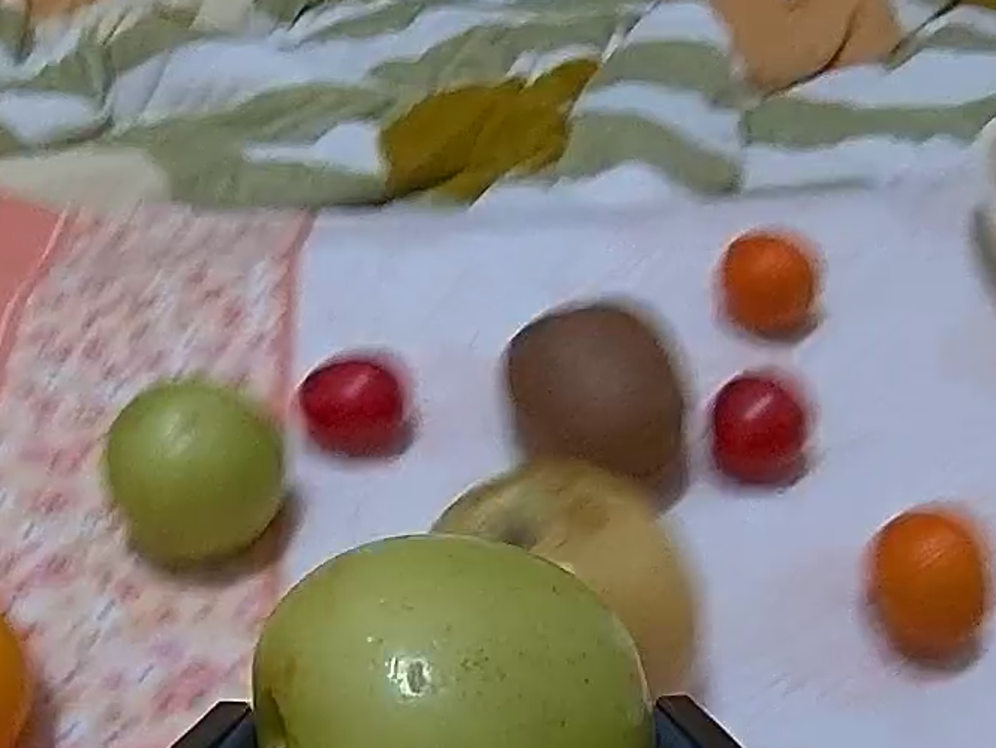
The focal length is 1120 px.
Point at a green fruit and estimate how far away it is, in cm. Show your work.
Location: (193, 450)
Opposite edges: (193, 379), (193, 564)
Span in pixels = 564 - 379 = 185 px
Actual span: about 5.1 cm
Depth = focal length * actual span / span in pixels = 1120 * 5.1 / 185 = 30.9 cm
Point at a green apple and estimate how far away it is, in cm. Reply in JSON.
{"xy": [451, 700], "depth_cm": 12.4}
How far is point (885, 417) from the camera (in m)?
0.345
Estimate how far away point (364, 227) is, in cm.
46.2
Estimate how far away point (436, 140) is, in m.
0.812
